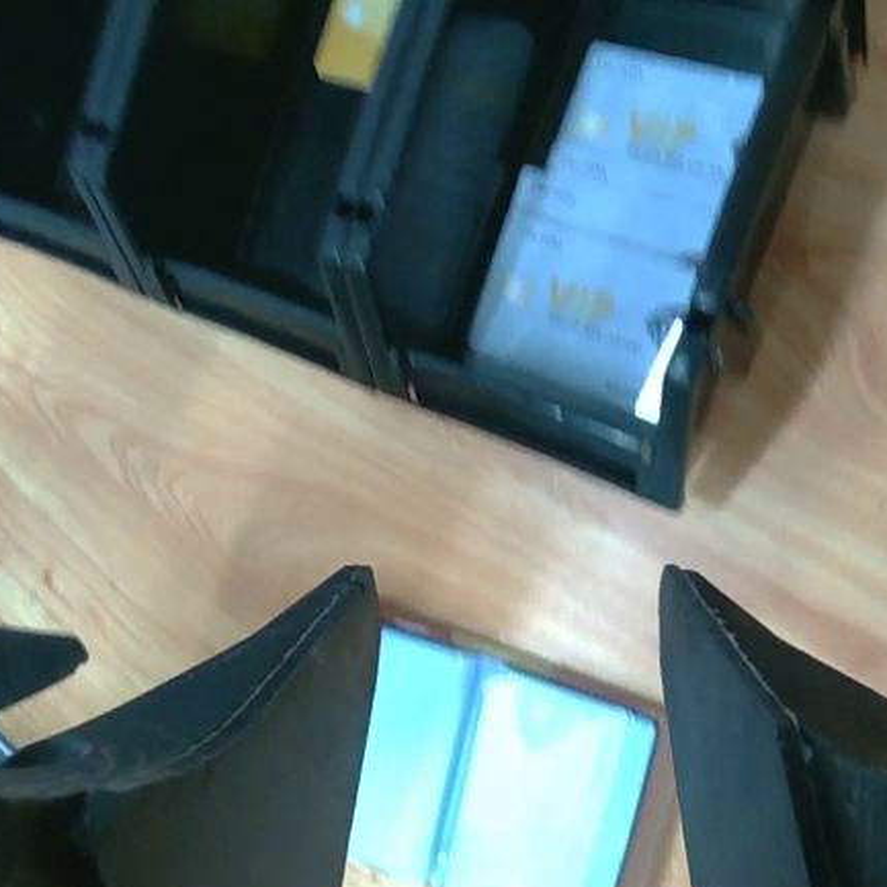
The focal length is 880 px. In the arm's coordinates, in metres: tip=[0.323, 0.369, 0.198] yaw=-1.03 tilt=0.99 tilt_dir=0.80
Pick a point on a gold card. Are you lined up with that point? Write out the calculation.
Gold card: at (355, 39)
Going straight down, the gripper lands at: (695, 566)
Gap right in the picture ≈ -0.132 m
Gap up in the picture ≈ 0.218 m
Picture right, in the arm's axes = (cos(yaw), sin(yaw)) = (cos(-1.03), sin(-1.03)) = (0.515, -0.857)
Picture up, in the arm's axes = (-sin(yaw), cos(yaw)) = (0.857, 0.515)
Move = gap right · picture right + gap up · picture up = -0.132 · (0.515, -0.857) + 0.218 · (0.857, 0.515) = (0.119, 0.225) m
Goal = tip + move = (0.323, 0.369) + (0.119, 0.225) = (0.442, 0.594) m
Length of the move = √(0.119² + 0.225²) = 0.255 m
Lined up (within 0.02 m)? 0.255 ≥ 0.02, so no
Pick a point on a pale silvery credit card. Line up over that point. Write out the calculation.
Pale silvery credit card: at (662, 111)
Going straight down, the gripper lands at: (695, 566)
Gap right in the picture ≈ -0.005 m
Gap up in the picture ≈ 0.163 m
Picture right, in the arm's axes = (cos(yaw), sin(yaw)) = (cos(-1.03), sin(-1.03)) = (0.515, -0.857)
Picture up, in the arm's axes = (-sin(yaw), cos(yaw)) = (0.857, 0.515)
Move = gap right · picture right + gap up · picture up = -0.005 · (0.515, -0.857) + 0.163 · (0.857, 0.515) = (0.137, 0.088) m
Goal = tip + move = (0.323, 0.369) + (0.137, 0.088) = (0.460, 0.457) m
Length of the move = √(0.137² + 0.088²) = 0.163 m
Lined up to begin with (within 0.02 m)? 0.163 ≥ 0.02, so no
